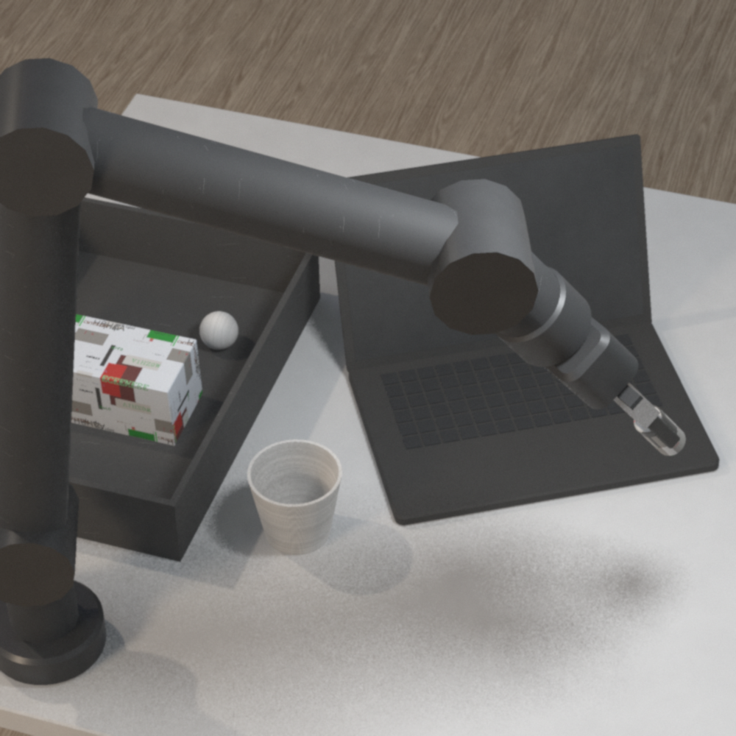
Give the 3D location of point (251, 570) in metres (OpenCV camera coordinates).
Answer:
(-0.109, 0.189, 2.002)

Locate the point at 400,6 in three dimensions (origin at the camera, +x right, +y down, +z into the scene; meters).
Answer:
(0.059, -0.670, 3.979)

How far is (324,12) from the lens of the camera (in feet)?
13.019

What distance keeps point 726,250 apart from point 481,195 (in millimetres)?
807

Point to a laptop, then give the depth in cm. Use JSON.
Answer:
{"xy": [481, 396], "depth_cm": 215.6}

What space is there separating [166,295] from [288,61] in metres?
1.632

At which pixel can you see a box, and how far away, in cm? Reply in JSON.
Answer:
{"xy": [134, 380], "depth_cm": 208.3}

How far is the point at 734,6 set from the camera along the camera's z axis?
13.004ft

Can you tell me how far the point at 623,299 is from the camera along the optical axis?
2.223 m

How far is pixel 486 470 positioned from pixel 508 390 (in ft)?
0.380

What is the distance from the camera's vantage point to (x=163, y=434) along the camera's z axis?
211.6cm

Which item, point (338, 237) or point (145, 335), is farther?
point (145, 335)

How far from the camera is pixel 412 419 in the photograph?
2131 millimetres

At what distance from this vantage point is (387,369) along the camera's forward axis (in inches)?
86.14

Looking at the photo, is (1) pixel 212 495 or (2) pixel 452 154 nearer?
(1) pixel 212 495

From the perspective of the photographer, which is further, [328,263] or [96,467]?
[328,263]

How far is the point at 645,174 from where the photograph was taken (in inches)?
141.34

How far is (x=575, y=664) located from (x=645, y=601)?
3.95 inches

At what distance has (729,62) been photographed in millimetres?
3830
